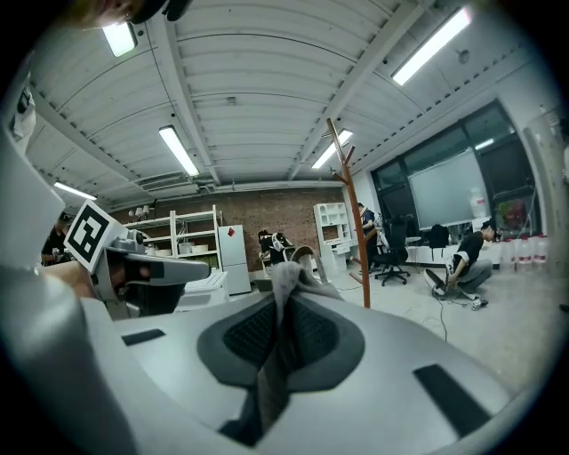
| the spot at pixel (189, 237) depth value | 2.7m. |
| distance from camera to the coat rack @ (356, 222) | 0.5m. |
| the spot at pixel (176, 229) depth | 2.7m. |
| the spot at pixel (285, 172) depth from viewpoint | 3.3m. |
| the spot at pixel (354, 158) depth (from camera) | 2.9m. |
